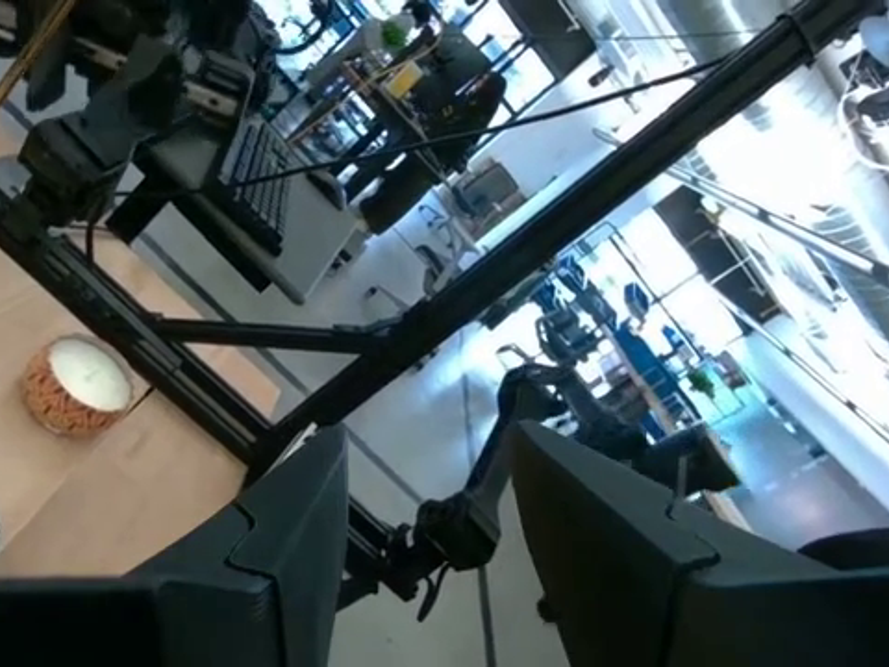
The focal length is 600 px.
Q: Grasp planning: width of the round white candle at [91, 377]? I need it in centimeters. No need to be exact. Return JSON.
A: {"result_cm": 6}
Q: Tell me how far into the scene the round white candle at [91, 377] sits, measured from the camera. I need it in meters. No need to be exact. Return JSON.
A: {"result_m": 0.37}
